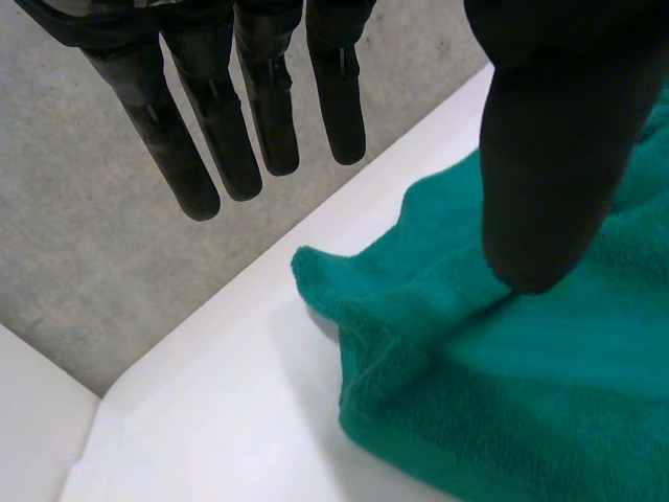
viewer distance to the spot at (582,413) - 17.6 centimetres
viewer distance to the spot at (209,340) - 49.9 centimetres
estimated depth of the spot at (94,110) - 53.7 centimetres
